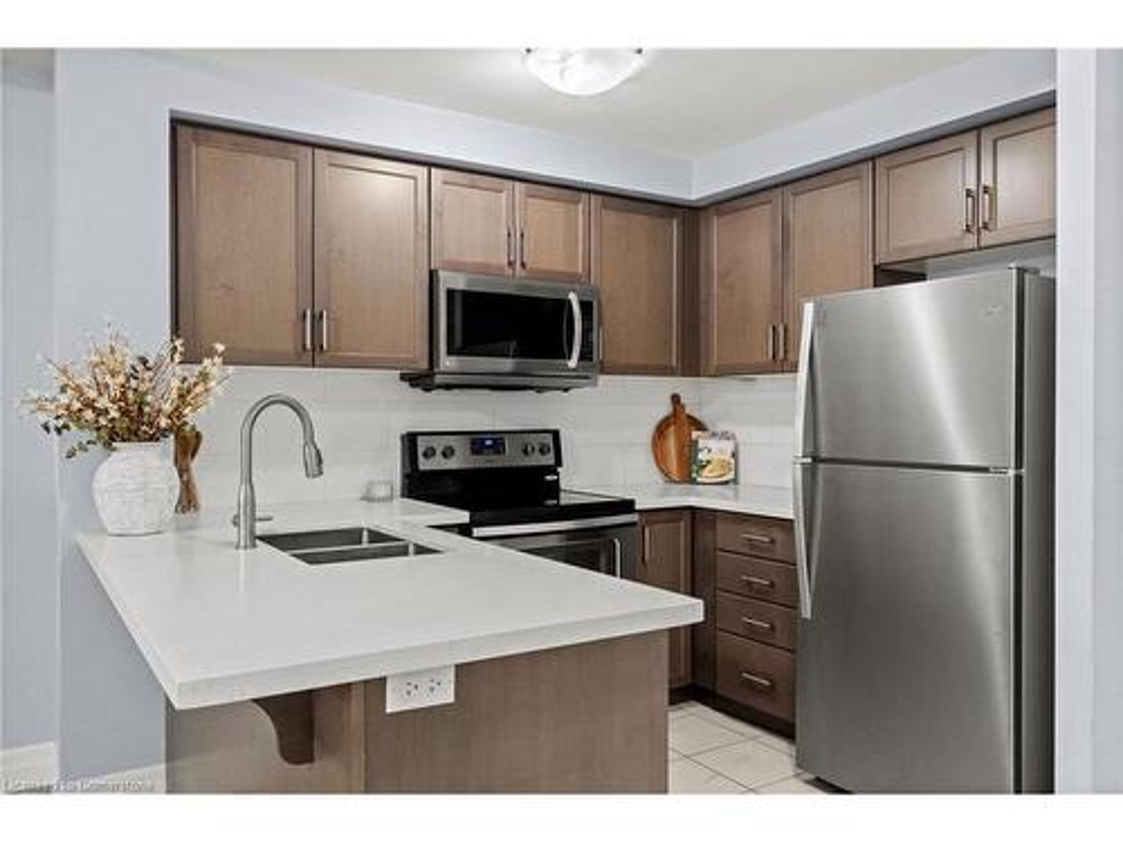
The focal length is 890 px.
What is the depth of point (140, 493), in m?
2.330
